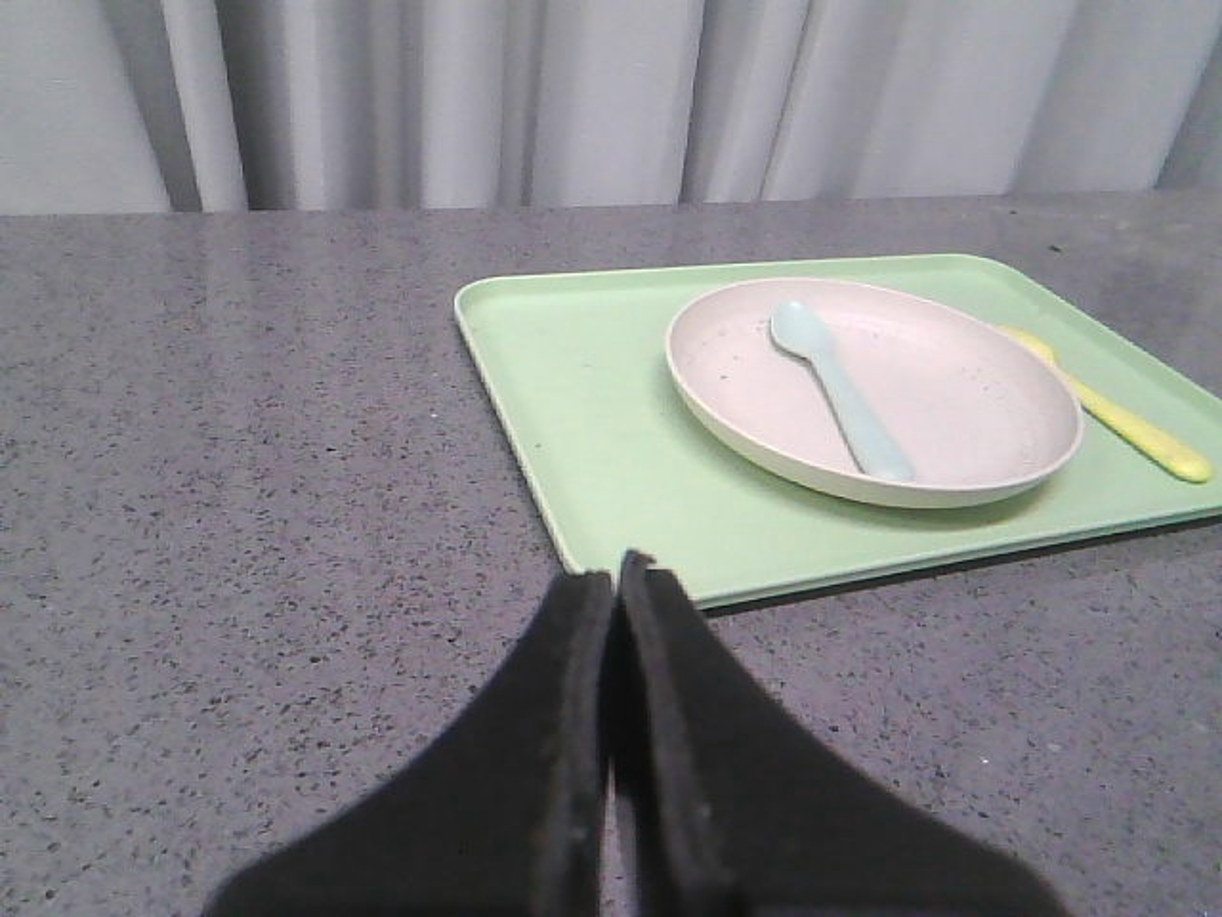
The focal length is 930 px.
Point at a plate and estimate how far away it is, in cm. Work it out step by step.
Position in the image: (986, 421)
Edge pixels: (667, 336), (1073, 452)
Span in the image = sqrt((1073 - 667)**2 + (452 - 336)**2) = 422 px
Physical span ~ 19.2 cm
Depth = focal length * physical span / span in the image = 930 * 19.2 / 422 = 42.3 cm
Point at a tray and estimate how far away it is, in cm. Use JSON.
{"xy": [625, 472], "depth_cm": 41.2}
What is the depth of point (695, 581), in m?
0.358
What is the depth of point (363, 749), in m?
0.284
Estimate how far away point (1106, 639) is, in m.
0.359
